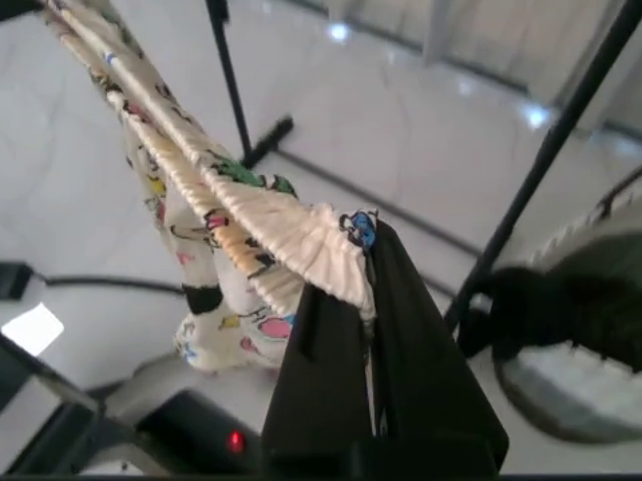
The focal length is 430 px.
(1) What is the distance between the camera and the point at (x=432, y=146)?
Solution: around 4.3 ft
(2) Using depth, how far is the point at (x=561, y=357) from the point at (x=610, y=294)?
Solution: around 1.5 ft
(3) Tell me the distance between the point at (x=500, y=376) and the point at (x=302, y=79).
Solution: around 3.7 ft
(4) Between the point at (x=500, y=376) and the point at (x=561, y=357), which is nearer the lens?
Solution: the point at (x=561, y=357)
